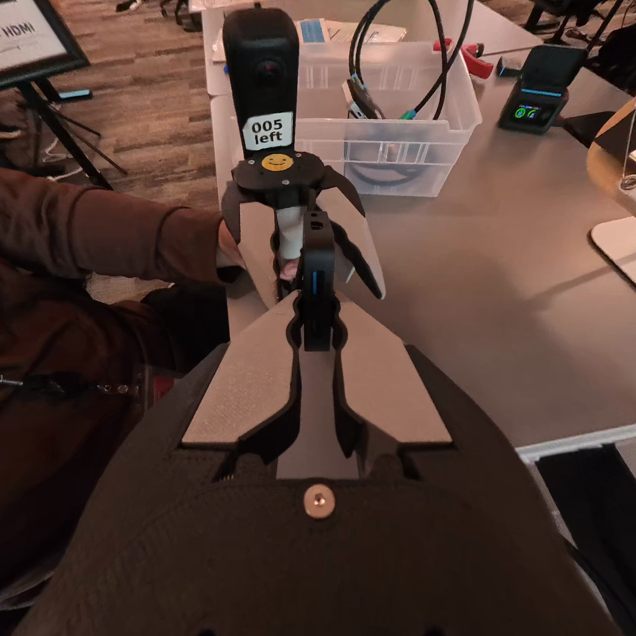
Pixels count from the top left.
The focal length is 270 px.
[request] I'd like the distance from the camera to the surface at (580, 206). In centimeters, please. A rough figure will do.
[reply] 36 centimeters
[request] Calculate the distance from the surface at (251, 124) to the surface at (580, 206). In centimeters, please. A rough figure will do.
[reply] 43 centimeters
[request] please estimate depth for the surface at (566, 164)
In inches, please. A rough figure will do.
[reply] 16 inches
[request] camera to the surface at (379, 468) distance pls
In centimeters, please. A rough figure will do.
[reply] 6 centimeters
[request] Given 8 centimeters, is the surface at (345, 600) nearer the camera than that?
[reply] yes
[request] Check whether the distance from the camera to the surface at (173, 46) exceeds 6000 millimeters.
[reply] no
